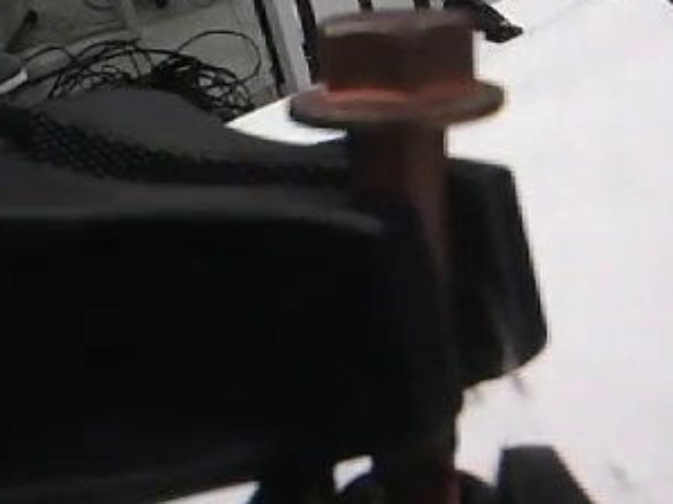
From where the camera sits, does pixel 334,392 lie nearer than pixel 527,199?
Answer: Yes.
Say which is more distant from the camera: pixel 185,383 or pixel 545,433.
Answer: Pixel 545,433.
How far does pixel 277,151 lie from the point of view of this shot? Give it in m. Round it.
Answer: 0.15 metres.
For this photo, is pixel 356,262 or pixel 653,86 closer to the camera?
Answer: Pixel 356,262.
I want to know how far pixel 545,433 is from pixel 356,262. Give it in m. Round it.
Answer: 0.36 metres.
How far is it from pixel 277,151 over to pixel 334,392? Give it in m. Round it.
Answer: 0.05 metres.
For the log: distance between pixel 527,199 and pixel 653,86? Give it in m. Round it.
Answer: 0.13 metres.
